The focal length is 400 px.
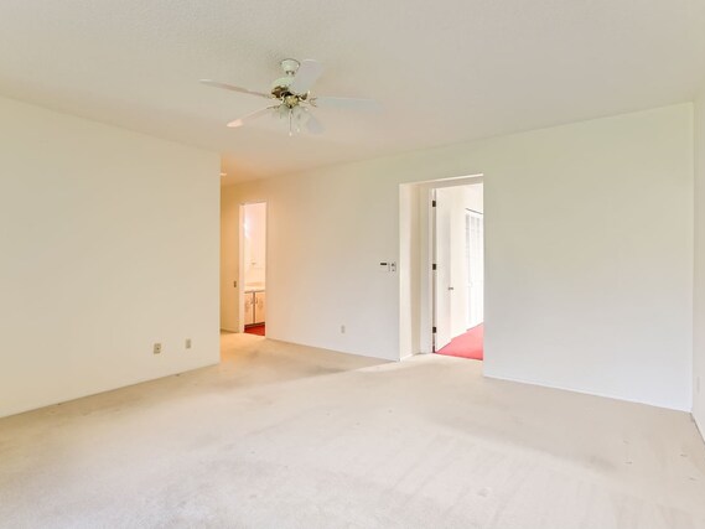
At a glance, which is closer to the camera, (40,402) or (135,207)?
(40,402)

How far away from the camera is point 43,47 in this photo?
2.34 metres

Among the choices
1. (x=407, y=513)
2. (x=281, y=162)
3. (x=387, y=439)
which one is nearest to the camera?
(x=407, y=513)

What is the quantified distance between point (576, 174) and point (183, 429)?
4002 mm

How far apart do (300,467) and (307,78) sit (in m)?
2.29

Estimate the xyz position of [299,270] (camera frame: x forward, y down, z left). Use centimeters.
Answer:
(580, 9, 78)

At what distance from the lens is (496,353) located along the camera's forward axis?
4.29 meters

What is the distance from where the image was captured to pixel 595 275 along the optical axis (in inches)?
148

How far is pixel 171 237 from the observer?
431 centimetres

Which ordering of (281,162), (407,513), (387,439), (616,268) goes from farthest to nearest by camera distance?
(281,162) → (616,268) → (387,439) → (407,513)

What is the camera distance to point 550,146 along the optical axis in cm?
395

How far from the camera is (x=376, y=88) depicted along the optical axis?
2.97m

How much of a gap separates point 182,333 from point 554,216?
404cm

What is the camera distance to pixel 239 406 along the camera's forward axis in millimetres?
3394

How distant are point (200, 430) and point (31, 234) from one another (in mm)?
2147

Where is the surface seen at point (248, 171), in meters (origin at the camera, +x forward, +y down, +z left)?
(5.71, -1.33, 1.49)

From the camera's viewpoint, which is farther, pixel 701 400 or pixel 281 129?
pixel 281 129

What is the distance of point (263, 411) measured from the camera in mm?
3296

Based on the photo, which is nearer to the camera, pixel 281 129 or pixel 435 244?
pixel 281 129

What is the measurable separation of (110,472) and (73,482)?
18 centimetres

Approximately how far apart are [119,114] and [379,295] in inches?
132

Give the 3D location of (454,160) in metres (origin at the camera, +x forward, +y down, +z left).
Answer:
(4.51, -1.15, -1.11)

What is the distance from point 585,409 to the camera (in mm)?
3437
